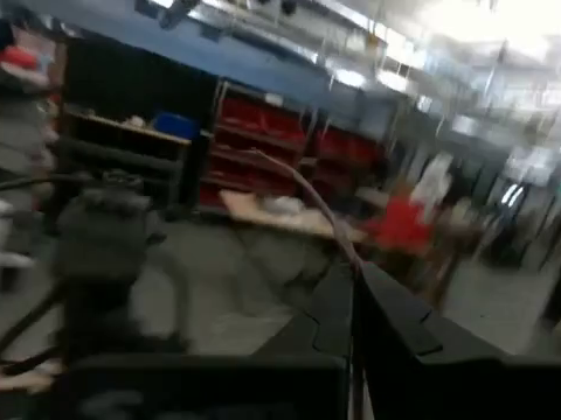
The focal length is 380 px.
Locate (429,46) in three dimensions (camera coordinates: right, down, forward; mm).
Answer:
(1860, -2047, 4548)

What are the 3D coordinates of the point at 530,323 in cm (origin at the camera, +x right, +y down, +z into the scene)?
(295.4, 135.2, 418.4)

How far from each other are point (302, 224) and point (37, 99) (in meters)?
1.84

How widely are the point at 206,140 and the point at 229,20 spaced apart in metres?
1.41

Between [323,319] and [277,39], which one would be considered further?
[277,39]

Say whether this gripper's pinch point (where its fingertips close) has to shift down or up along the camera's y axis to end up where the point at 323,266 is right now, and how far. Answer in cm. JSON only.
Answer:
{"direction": "down", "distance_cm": 56.5}

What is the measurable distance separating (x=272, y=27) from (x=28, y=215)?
10.551 feet

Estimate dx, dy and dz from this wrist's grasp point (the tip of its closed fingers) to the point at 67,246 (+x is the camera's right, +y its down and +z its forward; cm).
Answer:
(-16.6, 0.6, 16.4)

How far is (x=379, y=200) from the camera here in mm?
3987

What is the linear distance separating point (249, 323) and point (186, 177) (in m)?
2.27

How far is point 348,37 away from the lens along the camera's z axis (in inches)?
180.06

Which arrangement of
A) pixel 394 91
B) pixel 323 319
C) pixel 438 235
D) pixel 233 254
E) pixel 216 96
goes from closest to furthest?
pixel 323 319, pixel 438 235, pixel 233 254, pixel 216 96, pixel 394 91

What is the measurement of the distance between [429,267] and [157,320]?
2574mm

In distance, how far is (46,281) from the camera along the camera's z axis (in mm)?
2671

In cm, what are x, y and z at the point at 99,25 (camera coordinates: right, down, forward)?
(-191.6, -197.7, 419.2)

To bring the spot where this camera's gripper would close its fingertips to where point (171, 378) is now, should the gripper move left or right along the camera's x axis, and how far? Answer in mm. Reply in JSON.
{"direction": "left", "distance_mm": 30}

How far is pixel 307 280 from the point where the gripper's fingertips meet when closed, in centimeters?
358.8

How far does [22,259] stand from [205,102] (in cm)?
253.9

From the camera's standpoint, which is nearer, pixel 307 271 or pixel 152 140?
pixel 307 271

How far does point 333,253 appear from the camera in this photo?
12.137 ft

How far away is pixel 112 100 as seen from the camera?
4.11m

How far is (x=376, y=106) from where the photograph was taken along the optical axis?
490.3cm

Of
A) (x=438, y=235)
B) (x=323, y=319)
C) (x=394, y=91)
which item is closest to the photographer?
(x=323, y=319)

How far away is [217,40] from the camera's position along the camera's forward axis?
4.46 metres

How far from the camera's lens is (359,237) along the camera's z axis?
9.859 feet

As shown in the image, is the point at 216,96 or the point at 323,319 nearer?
the point at 323,319

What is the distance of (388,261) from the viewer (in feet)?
12.03
